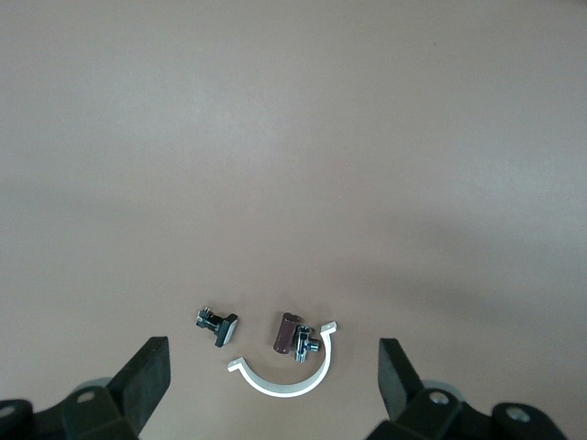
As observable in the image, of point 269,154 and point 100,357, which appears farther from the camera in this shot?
point 100,357

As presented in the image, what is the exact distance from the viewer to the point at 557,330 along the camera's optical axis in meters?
0.570

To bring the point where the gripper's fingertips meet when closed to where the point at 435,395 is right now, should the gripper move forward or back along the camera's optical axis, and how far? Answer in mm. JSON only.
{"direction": "back", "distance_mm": 57}

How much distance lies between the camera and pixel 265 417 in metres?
0.631

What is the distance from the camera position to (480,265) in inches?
22.17

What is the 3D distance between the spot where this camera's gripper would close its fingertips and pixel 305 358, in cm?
47.4

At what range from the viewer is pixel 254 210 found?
0.577 meters

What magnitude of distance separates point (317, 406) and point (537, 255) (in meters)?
0.441

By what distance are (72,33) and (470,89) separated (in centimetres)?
62.0

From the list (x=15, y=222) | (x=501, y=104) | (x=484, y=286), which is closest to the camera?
(x=501, y=104)

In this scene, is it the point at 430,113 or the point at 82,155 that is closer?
the point at 430,113

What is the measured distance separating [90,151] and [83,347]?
351 millimetres

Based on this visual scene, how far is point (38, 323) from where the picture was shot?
0.638 m

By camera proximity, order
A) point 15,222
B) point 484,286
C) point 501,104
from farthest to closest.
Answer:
point 15,222 → point 484,286 → point 501,104

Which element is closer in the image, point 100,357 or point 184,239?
point 184,239

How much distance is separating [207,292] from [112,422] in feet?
1.742

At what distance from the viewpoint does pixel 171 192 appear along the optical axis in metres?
0.583

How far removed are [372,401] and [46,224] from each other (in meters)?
0.642

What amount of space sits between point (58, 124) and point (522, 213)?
757mm

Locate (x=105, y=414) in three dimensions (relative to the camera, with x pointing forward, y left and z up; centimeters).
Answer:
(9.6, 5.2, -5.2)

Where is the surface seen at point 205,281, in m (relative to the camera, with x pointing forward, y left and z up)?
(0.602, 0.153, -0.098)

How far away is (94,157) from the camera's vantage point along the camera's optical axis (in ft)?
1.915

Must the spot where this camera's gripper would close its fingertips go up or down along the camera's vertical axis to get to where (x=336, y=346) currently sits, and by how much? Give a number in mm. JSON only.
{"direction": "down", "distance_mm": 146}

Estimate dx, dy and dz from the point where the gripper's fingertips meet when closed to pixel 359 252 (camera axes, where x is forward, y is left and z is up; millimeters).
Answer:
(410, -113, 16)

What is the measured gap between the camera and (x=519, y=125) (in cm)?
52.7

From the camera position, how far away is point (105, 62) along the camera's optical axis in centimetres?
55.9

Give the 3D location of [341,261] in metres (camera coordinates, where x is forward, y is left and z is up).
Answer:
(0.579, -0.073, -0.061)
